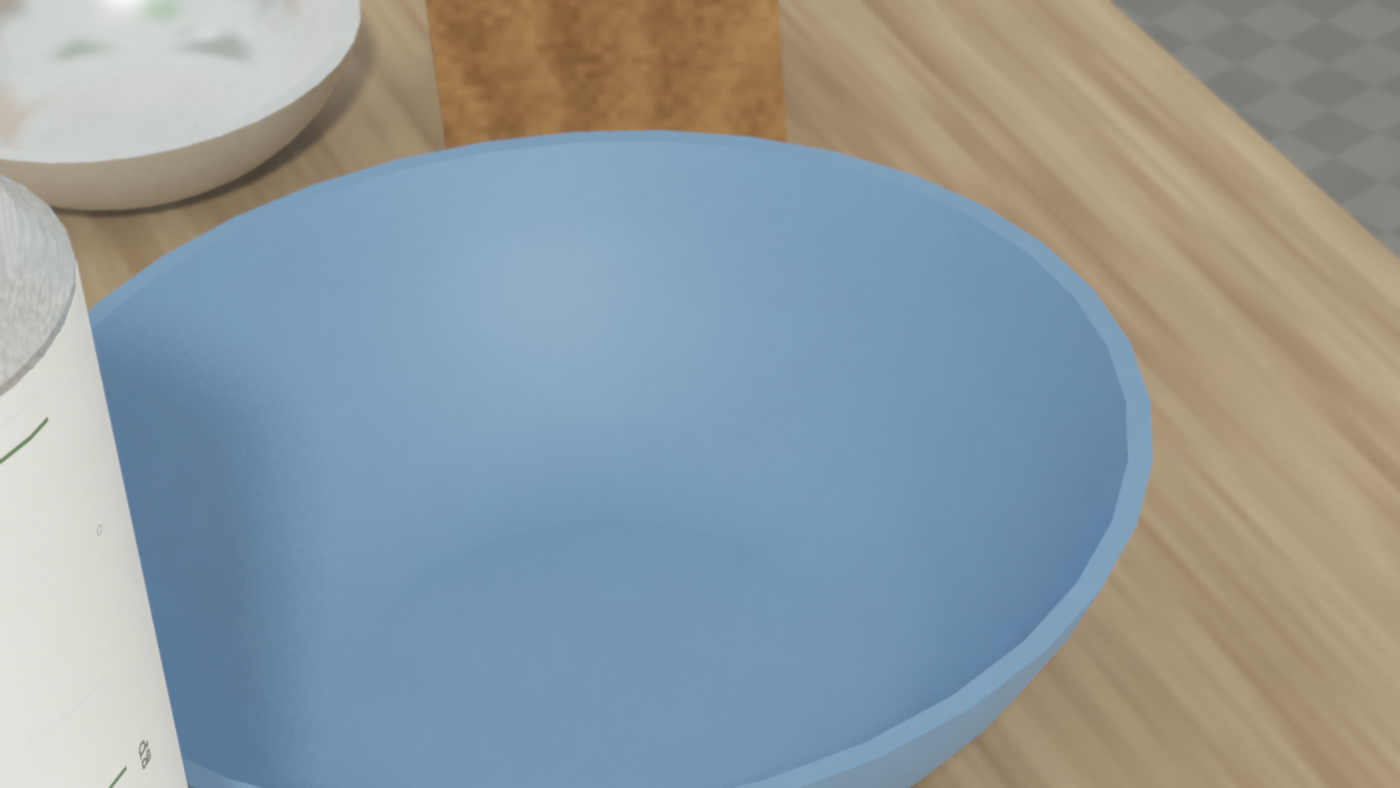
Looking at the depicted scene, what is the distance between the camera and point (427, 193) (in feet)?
1.564

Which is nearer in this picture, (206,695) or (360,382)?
(206,695)

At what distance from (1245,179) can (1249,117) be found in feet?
4.090

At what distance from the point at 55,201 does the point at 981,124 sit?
0.150 meters

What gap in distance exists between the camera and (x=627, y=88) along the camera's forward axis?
0.533m

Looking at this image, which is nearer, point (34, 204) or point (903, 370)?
point (34, 204)

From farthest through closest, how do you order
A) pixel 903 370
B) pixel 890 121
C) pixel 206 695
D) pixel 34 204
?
pixel 890 121 → pixel 903 370 → pixel 206 695 → pixel 34 204

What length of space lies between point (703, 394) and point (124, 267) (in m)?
0.112

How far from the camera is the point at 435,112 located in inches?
22.43

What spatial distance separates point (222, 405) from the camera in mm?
461

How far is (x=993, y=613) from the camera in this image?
427mm

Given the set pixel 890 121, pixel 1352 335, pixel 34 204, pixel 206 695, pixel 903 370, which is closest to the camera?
pixel 34 204

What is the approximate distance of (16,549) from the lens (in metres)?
0.288

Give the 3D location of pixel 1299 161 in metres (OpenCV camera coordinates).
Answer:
(0.306, -0.119, 1.722)

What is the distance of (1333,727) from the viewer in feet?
1.405

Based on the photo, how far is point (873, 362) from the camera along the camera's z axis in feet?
1.525

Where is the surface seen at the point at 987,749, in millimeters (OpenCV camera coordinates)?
(37, 45, 429)

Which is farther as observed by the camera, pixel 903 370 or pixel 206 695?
pixel 903 370

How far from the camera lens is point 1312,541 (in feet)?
1.506

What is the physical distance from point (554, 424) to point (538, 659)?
0.045 m

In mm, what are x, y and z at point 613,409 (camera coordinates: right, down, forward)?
(-12, 2, 477)

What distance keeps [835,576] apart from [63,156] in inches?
5.90

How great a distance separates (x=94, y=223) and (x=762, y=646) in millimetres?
162
